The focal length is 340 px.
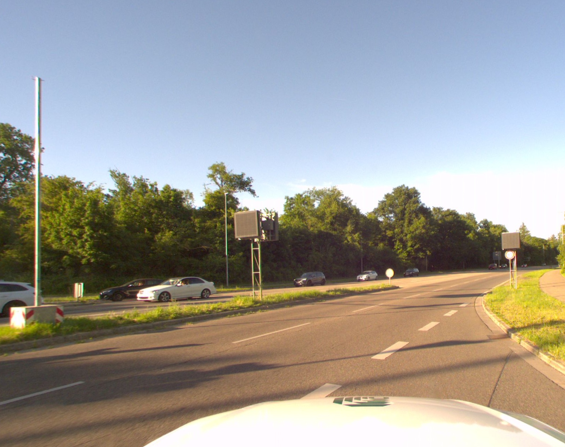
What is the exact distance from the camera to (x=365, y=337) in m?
7.28

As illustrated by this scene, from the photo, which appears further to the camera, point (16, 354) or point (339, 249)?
point (339, 249)

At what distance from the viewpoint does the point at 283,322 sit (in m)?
10.1

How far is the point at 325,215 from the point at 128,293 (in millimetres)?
39481

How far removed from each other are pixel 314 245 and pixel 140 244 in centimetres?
2786

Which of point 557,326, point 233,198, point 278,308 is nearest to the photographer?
point 557,326

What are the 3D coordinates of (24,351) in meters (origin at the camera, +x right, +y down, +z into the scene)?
(-5.07, 2.62, 7.94)

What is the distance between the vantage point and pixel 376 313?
10932 mm

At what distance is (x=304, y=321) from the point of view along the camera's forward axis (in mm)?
9875

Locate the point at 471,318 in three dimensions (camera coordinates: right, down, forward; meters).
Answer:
(5.68, 2.76, 9.13)

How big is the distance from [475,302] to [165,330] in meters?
11.7

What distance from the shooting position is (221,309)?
40.5ft

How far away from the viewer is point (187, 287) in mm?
21810

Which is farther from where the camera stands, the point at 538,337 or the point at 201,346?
the point at 201,346

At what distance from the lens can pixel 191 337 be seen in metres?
8.37

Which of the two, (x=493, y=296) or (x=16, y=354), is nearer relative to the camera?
(x=16, y=354)

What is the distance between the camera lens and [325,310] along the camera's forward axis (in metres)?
12.3

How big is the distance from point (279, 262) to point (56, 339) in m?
42.8

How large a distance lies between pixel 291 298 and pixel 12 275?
29.6 m

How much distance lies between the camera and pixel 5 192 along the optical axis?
4966cm

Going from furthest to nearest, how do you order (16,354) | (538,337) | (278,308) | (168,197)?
(168,197) → (278,308) → (16,354) → (538,337)

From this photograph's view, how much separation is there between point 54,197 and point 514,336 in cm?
4203

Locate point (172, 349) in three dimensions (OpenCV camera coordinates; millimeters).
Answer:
(-2091, 2480, 7122)
